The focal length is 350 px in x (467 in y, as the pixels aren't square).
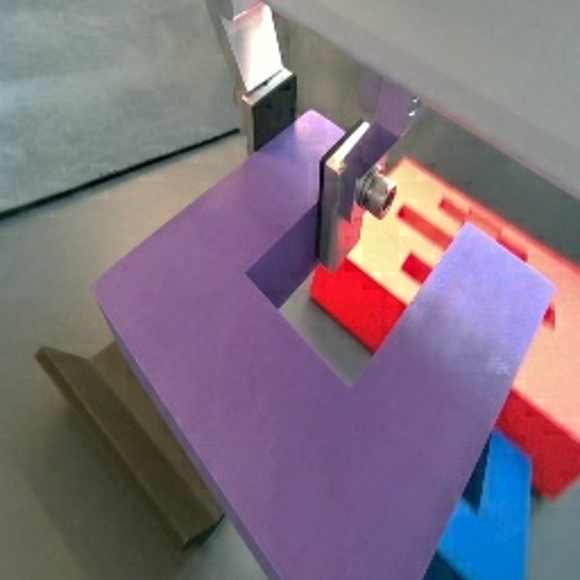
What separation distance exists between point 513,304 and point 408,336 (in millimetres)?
38

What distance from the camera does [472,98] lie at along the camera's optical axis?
6.3cm

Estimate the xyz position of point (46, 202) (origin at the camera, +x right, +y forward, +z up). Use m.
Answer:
(-0.221, 0.326, 0.061)

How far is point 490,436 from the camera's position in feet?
0.850

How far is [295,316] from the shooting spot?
0.325m

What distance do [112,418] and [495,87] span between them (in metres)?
0.208

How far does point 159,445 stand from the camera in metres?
0.217

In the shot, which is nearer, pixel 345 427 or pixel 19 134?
pixel 345 427

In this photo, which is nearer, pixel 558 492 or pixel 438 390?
pixel 438 390

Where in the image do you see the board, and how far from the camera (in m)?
(454, 295), 0.113 m

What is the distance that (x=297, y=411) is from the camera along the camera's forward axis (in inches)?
3.69

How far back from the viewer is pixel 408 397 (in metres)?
0.096

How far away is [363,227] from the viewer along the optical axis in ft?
1.114

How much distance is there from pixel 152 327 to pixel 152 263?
19 millimetres

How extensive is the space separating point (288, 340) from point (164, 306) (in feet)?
0.129

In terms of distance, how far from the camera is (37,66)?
32.8cm

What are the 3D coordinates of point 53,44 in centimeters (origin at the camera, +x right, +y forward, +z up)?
(-22.4, 34.1, 17.9)

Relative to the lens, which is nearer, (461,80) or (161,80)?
(461,80)
